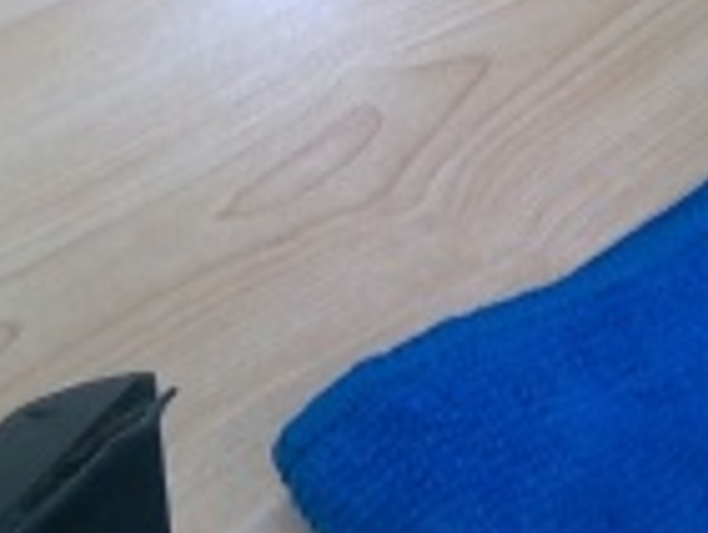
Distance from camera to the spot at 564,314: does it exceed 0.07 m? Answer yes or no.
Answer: yes
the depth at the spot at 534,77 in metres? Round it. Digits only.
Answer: 0.21
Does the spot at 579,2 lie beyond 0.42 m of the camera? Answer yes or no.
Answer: no
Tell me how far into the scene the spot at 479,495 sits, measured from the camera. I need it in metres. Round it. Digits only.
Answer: 0.14
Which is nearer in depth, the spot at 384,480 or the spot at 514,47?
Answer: spot at 384,480
